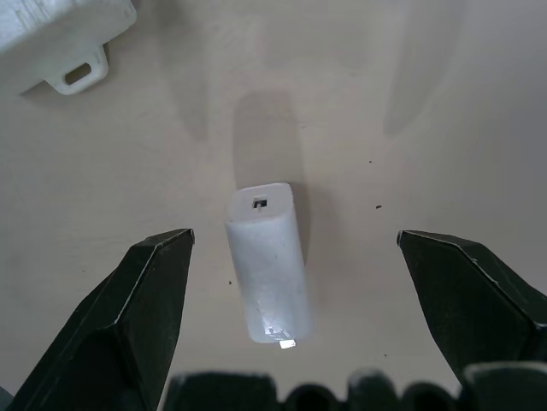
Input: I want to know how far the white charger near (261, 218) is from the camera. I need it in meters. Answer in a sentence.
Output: The camera is 0.110 m from the white charger near (261, 218).
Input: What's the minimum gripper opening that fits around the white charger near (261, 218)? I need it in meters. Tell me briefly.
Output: Around 0.023 m across.
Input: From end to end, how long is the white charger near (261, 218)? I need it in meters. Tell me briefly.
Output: Looks like 0.060 m.
